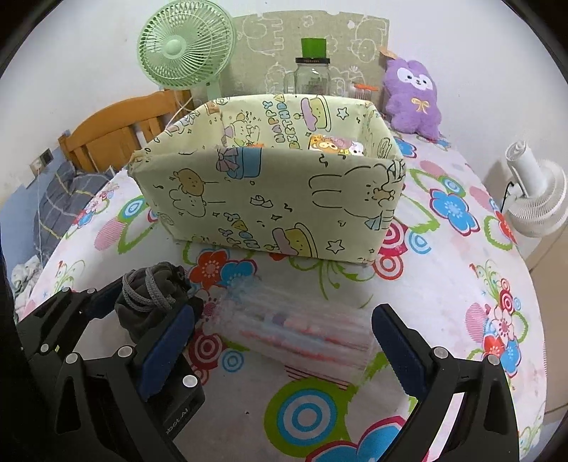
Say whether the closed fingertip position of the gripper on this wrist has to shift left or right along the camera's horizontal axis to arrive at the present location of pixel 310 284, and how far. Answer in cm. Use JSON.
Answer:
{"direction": "right", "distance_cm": 2.1}

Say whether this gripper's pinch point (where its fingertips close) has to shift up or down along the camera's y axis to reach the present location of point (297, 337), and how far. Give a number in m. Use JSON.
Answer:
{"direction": "down", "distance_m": 0.029}

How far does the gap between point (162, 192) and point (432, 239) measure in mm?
253

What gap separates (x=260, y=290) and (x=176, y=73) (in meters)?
0.43

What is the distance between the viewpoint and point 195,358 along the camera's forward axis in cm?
13.4

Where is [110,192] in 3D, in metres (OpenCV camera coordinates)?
(-0.307, -0.092, 0.294)

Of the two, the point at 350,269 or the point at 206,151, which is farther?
the point at 350,269

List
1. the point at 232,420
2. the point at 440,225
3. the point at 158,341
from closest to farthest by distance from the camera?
the point at 158,341, the point at 232,420, the point at 440,225

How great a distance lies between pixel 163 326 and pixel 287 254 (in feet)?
0.41

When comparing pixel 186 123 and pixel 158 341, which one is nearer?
pixel 158 341

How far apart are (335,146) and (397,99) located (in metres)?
0.34

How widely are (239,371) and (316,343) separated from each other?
0.187 feet

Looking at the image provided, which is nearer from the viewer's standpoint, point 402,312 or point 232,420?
point 232,420

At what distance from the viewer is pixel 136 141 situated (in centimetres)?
65.8

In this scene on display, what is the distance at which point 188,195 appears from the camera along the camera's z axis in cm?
14.6

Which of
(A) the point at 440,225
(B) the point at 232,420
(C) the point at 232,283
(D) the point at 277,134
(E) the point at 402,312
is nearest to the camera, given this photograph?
(B) the point at 232,420

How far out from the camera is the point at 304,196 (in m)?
0.13

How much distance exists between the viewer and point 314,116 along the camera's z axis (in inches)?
8.50

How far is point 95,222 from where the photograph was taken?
0.814 ft

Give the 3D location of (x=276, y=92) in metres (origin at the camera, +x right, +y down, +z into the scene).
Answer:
(-0.016, -0.415, 0.501)

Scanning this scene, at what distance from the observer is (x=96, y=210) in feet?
0.88

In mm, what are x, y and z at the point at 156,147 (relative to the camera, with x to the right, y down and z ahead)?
(-109, -84, 154)

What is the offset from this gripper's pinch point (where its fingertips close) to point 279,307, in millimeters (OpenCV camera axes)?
(-3, 11, 29)

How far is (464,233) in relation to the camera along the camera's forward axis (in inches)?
7.49

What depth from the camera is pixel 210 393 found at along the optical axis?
0.385 feet

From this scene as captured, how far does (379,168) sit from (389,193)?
1.8 centimetres

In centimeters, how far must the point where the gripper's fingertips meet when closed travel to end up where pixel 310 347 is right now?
4.0
